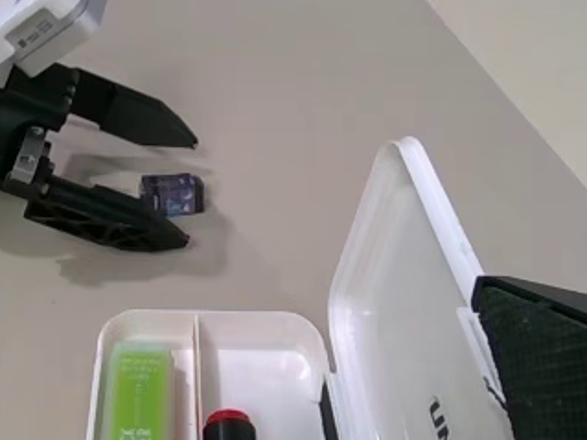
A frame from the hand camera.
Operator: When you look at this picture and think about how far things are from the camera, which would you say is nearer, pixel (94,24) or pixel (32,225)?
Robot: In the depth comparison of pixel (94,24) and pixel (32,225), the closer one is pixel (94,24).
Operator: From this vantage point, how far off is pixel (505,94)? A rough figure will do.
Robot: The camera is separated from pixel (505,94) by 501 millimeters.
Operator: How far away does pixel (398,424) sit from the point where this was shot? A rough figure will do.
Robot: The camera is separated from pixel (398,424) by 223 millimeters.
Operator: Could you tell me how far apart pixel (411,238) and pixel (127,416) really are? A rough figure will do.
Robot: A string stretched from pixel (411,238) to pixel (127,416) would measure 108 millimeters.
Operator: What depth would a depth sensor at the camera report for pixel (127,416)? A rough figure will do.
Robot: Along the camera's viewing axis, pixel (127,416) is 234 millimeters out.
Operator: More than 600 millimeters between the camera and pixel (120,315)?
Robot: nope
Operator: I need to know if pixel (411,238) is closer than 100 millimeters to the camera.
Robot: nope
